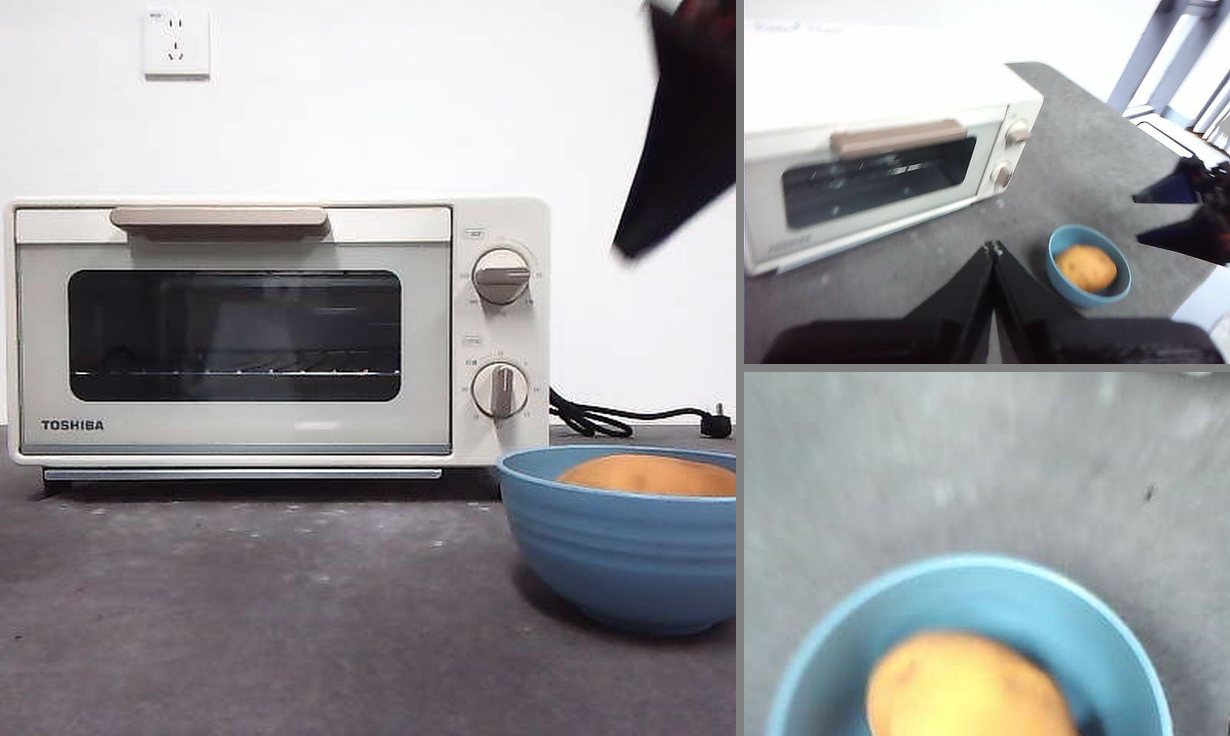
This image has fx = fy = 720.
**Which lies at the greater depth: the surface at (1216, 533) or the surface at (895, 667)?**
The surface at (1216, 533)

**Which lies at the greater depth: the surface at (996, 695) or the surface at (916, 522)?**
The surface at (916, 522)

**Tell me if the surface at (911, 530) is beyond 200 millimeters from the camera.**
Yes

